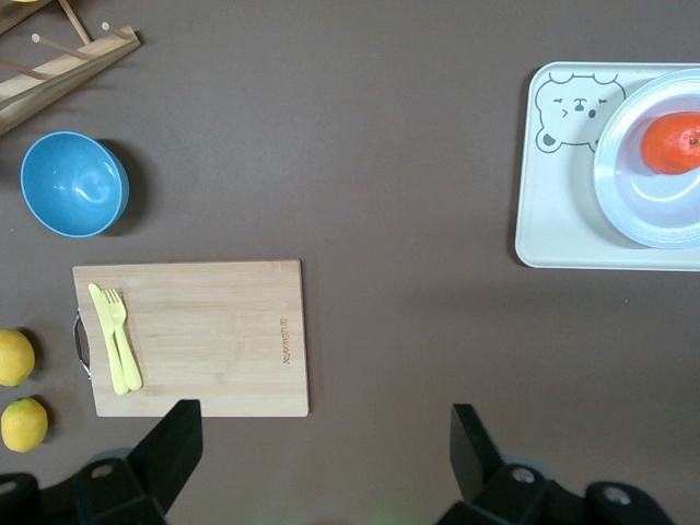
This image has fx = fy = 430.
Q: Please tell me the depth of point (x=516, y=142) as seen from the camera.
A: 56.2cm
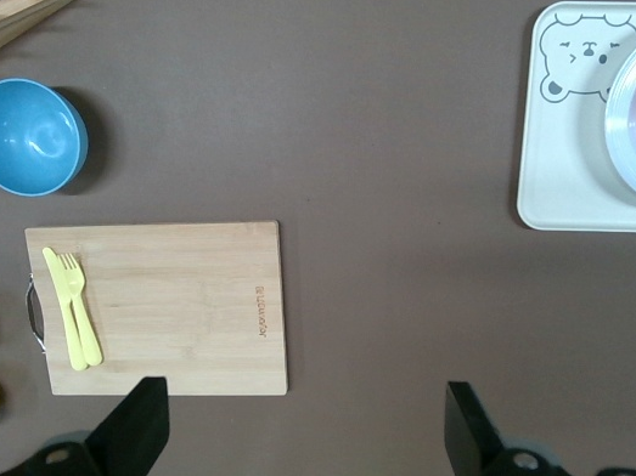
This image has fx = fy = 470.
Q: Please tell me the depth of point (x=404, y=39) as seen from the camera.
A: 54.7cm
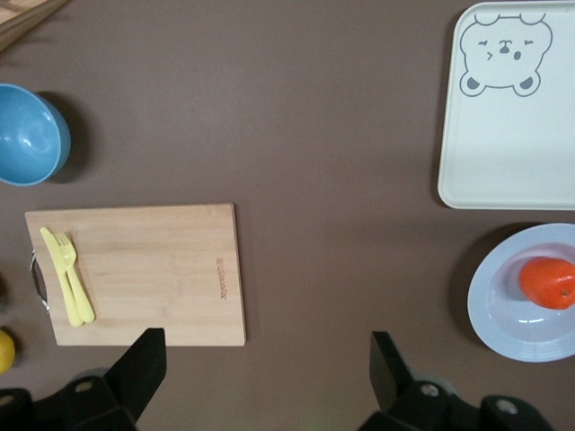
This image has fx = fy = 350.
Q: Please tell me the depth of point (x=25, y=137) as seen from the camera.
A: 51.1cm
